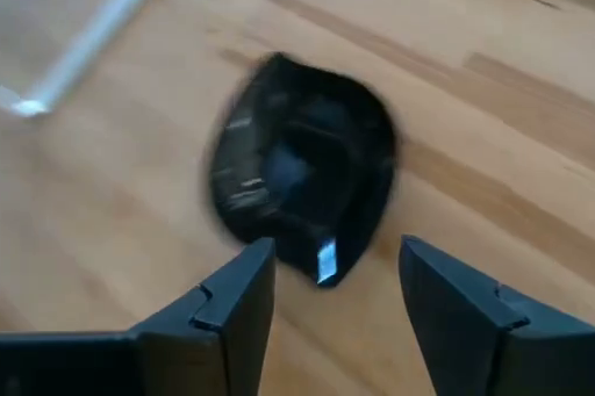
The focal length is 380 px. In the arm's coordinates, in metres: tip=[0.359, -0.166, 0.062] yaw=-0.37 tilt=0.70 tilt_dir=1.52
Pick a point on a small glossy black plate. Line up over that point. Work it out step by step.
Small glossy black plate: at (301, 168)
Where the gripper would land: (367, 270)
Error right in the picture ≈ -0.026 m
Error up in the picture ≈ 0.044 m
Picture right, in the arm's axes = (cos(yaw), sin(yaw)) = (cos(-0.37), sin(-0.37)) = (0.932, -0.362)
Picture up, in the arm's axes = (-sin(yaw), cos(yaw)) = (0.362, 0.932)
Move = error right × picture right + error up × picture up = -0.026 × (0.932, -0.362) + 0.044 × (0.362, 0.932) = (-0.008, 0.050) m
Target = tip + move = (0.359, -0.166) + (-0.008, 0.050) = (0.351, -0.116) m
Distance to move = √((-0.008)² + 0.050²) = 0.051 m
Lined up already (within 0.02 m)? 0.051 ≥ 0.02, so no
